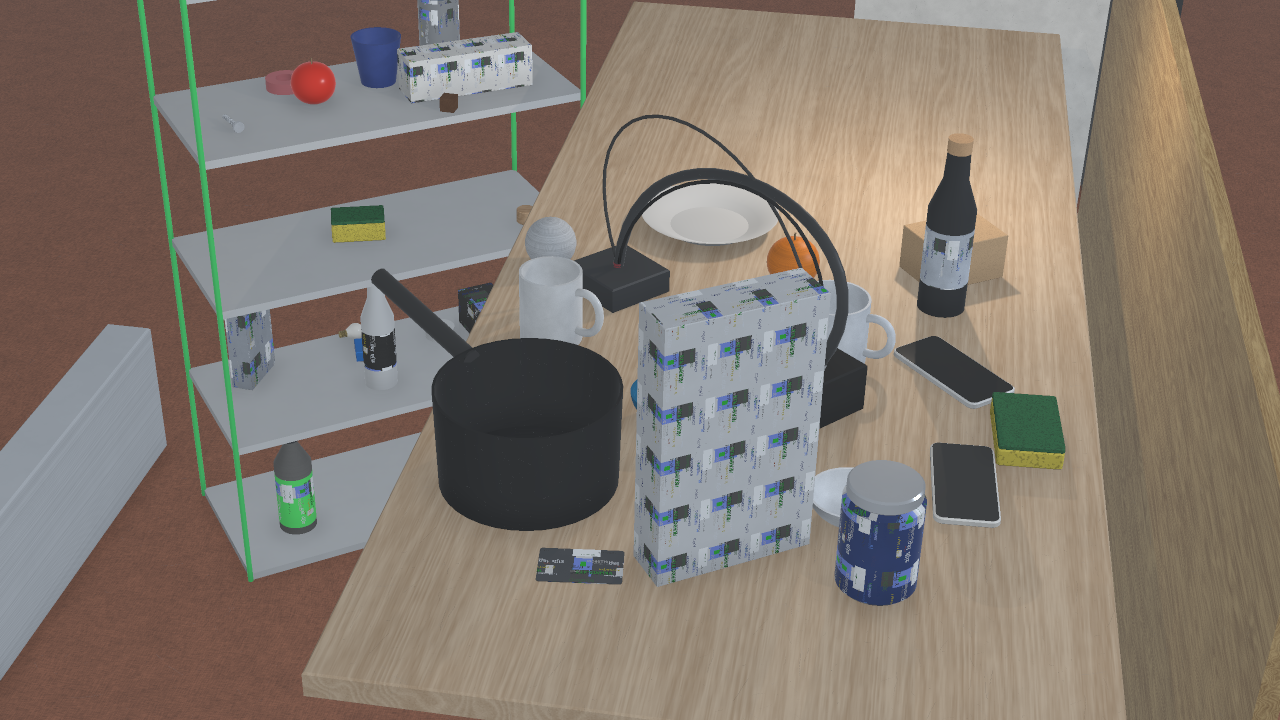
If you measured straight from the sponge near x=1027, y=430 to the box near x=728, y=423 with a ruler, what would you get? 1.4 ft
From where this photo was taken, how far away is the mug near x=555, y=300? 6.9 ft
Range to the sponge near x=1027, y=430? 6.5 ft
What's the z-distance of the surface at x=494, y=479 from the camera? 5.9 ft
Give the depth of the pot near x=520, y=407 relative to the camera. 6.5 ft
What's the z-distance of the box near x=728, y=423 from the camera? 5.6 ft
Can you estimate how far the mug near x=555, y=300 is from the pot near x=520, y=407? 0.6 ft
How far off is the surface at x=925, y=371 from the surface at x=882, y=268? 0.9 ft
